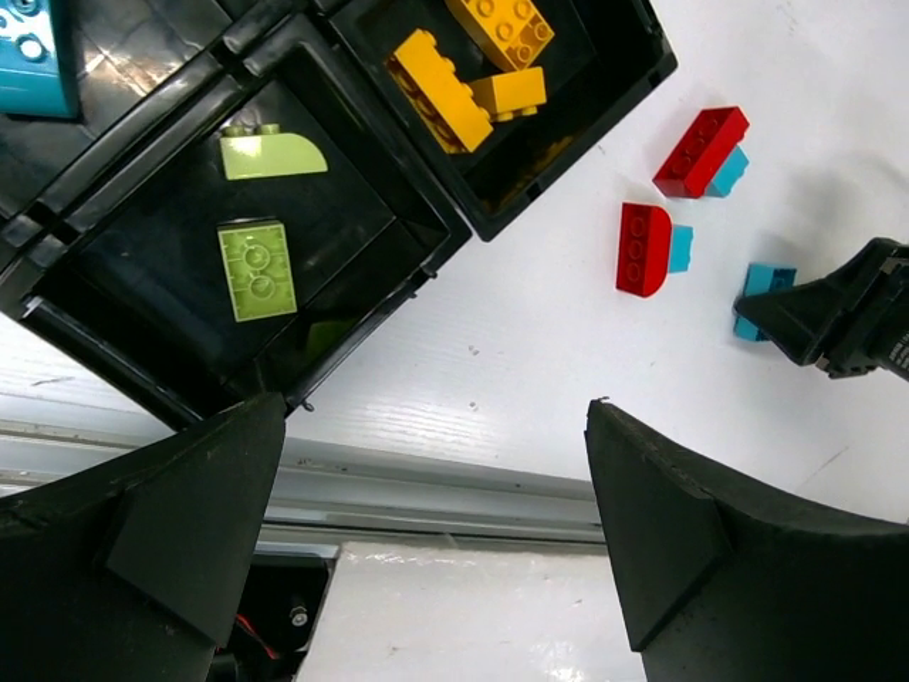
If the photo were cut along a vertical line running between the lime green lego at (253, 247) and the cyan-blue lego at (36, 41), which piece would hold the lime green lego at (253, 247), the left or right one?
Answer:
right
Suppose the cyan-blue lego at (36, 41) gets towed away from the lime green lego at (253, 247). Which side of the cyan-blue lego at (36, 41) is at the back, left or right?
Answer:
right
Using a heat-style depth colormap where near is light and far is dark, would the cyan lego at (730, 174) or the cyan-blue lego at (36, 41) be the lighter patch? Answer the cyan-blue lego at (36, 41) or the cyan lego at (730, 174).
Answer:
the cyan-blue lego
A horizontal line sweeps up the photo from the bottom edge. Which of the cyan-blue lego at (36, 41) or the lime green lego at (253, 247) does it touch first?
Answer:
the lime green lego
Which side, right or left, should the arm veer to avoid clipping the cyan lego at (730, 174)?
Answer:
left
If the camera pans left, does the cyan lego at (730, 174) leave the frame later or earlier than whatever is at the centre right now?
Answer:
earlier
